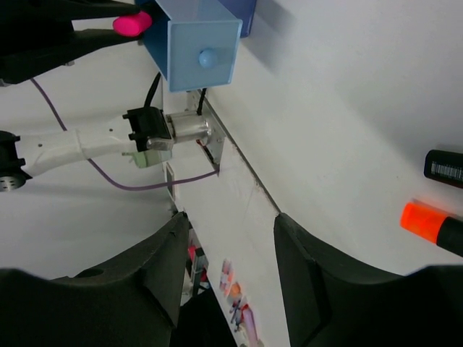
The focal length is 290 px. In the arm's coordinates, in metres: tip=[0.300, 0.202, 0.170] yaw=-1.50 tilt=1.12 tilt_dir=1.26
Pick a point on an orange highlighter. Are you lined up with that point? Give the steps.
Orange highlighter: pixel (428, 223)
Where the gripper would land if it went straight down: (431, 153)
Offset right in the picture ≈ 0.018 m
Offset up in the picture ≈ -0.053 m
Picture right, in the arm's axes = (cos(yaw), sin(yaw)) = (cos(-1.50), sin(-1.50)) = (0.071, -0.997)
Picture up, in the arm's axes = (-sin(yaw), cos(yaw)) = (0.997, 0.071)
Move = offset right × picture right + offset up × picture up = 0.018 × (0.071, -0.997) + (-0.053) × (0.997, 0.071) = (-0.052, -0.022) m
Target = tip + move = (0.300, 0.202) + (-0.052, -0.022) = (0.248, 0.180) m
Distance to move = √((-0.052)² + (-0.022)²) = 0.056 m
Lined up (within 0.02 m)? 0.056 ≥ 0.02, so no
